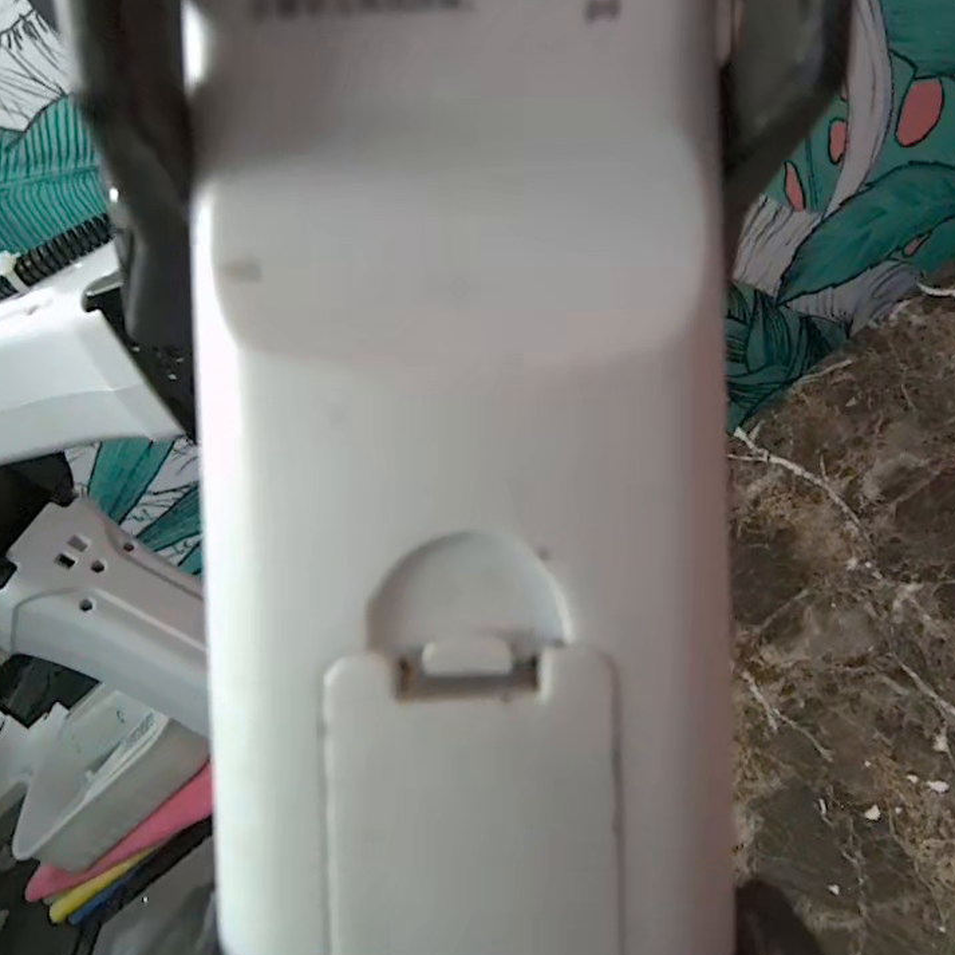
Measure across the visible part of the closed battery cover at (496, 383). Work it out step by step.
Physical size ~ 4.2 cm
Edge pixels: (197, 391), (724, 377)
Size in pixels = sqrt((724 - 197)**2 + (391 - 377)**2) = 527 px
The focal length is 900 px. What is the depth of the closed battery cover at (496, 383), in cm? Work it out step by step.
Depth = focal length * physical size / size in pixels = 900 * 4.2 / 527 = 7.2 cm
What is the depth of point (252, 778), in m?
0.071
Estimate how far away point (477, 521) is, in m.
0.070
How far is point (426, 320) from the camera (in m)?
0.070
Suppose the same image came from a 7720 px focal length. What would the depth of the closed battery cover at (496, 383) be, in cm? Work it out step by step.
Depth = focal length * physical size / size in pixels = 7720 * 4.2 / 527 = 61.5 cm
